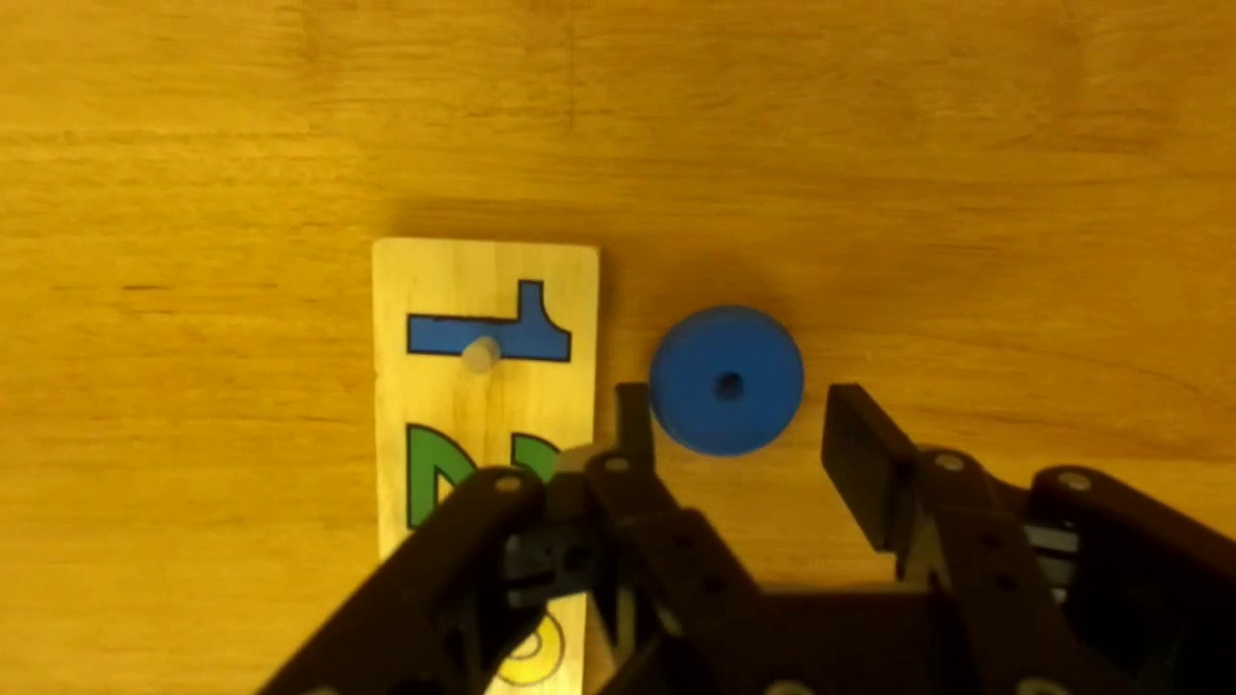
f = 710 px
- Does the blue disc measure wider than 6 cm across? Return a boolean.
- false
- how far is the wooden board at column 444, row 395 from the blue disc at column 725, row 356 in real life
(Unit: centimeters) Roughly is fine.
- 7 cm
